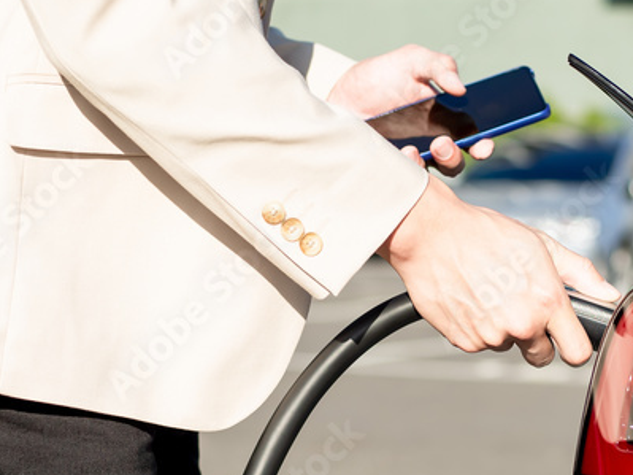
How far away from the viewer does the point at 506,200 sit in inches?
601

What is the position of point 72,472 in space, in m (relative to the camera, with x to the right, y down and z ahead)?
(-0.24, 0.23, 1.55)

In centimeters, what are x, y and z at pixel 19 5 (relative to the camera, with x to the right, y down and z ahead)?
(-28, -22, 151)

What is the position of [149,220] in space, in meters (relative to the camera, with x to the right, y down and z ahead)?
(-0.16, -0.02, 1.54)

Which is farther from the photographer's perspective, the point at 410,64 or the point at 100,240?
the point at 410,64

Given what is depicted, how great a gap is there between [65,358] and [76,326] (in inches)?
1.3

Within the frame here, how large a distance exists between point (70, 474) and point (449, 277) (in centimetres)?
43

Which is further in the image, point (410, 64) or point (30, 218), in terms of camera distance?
point (410, 64)

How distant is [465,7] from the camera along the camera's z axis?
1916 inches

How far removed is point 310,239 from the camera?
1.47 m

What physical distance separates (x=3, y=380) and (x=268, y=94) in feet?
1.20

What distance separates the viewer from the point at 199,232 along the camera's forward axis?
61.1 inches

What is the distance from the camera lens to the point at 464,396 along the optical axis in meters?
8.61

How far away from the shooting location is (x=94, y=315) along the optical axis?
1.52 meters

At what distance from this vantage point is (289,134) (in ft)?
4.74

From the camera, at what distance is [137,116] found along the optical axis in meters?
1.43

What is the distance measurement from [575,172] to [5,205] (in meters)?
15.2

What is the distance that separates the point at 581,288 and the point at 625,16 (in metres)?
48.6

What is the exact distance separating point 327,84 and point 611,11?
158ft

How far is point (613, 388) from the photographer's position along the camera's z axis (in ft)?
4.39
